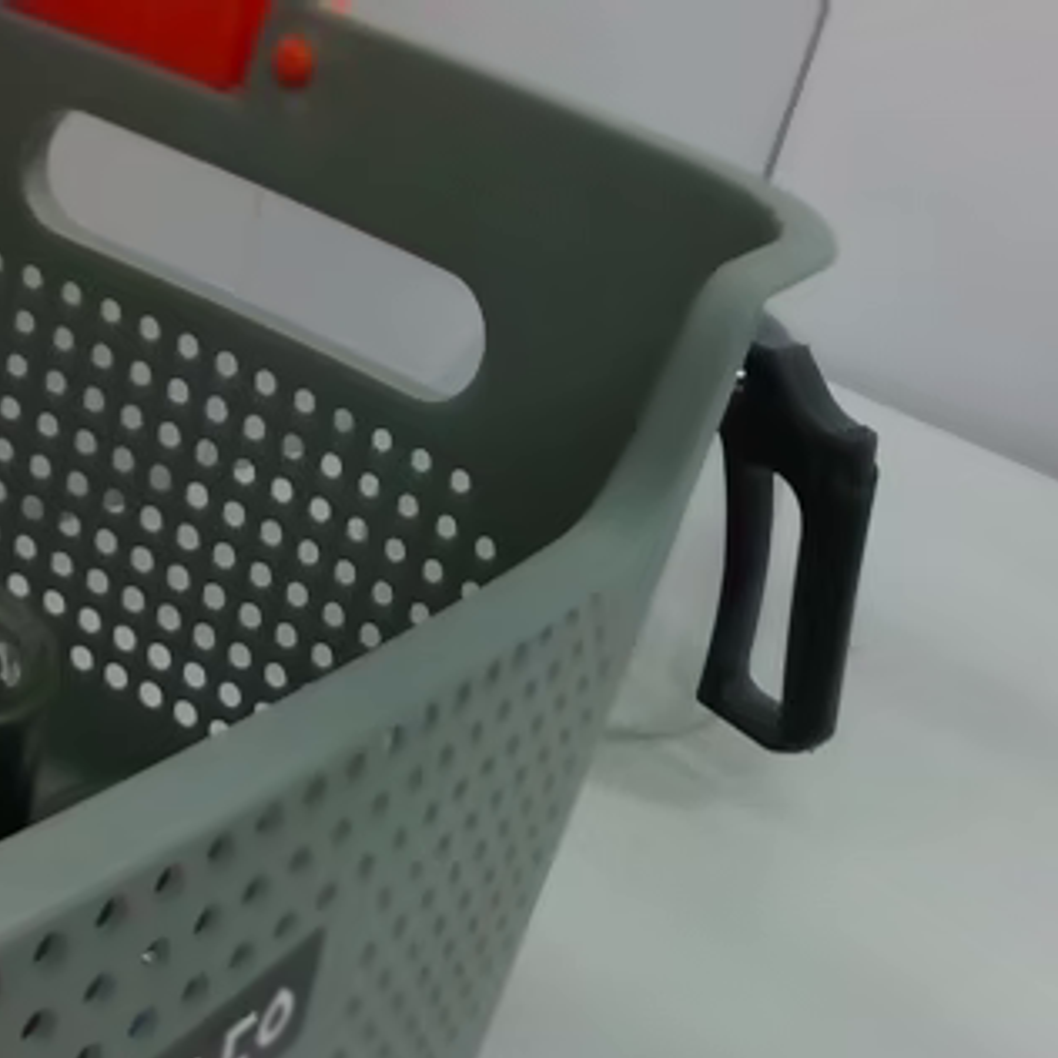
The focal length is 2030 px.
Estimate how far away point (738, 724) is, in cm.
57.7
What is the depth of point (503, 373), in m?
0.401
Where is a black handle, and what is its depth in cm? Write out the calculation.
Pixel: (788, 426)
Endpoints: (775, 748), (807, 350)
Apparent size = √((807 - 775)² + (748 - 350)²) = 399 px
Physical size ≈ 10.8 cm
Distance from the camera = focal length × physical size / apparent size = 2030 × 10.8 / 399 = 54.9 cm
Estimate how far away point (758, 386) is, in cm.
54.4
